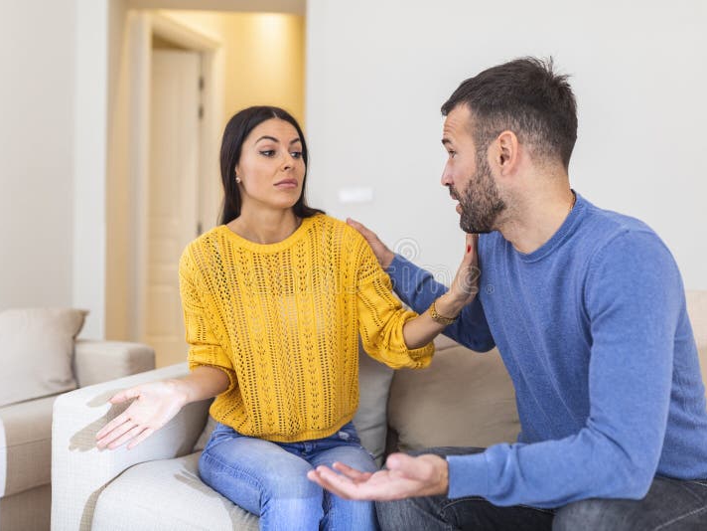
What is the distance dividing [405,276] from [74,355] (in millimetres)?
1376

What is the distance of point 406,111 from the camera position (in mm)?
3708

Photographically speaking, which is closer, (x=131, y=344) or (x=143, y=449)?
(x=143, y=449)

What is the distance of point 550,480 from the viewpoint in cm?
107

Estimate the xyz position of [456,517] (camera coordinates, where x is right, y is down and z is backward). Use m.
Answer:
(0.19, 0.45, -1.43)

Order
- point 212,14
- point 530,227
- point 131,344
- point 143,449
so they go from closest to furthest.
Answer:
point 530,227
point 143,449
point 131,344
point 212,14

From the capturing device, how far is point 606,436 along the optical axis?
1085mm

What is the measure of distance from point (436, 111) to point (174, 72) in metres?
2.40

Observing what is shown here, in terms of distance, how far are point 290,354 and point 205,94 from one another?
403 centimetres

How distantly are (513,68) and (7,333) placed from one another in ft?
6.17

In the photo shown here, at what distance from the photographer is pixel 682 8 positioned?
3.31m

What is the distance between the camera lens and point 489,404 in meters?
1.87

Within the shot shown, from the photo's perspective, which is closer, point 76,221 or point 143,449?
point 143,449

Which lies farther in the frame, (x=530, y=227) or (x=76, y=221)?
(x=76, y=221)

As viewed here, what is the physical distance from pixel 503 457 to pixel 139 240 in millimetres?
4004

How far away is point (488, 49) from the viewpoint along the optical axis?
358cm

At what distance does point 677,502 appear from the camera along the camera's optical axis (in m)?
1.20

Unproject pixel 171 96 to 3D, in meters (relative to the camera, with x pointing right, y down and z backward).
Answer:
(-1.23, -1.14, -5.36)

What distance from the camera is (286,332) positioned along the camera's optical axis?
69.6 inches

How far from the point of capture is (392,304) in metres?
1.78

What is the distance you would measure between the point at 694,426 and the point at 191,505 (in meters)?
0.93

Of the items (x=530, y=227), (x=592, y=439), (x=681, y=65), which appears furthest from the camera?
(x=681, y=65)

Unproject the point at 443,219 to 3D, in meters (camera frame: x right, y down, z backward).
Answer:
(0.41, -0.21, -3.64)
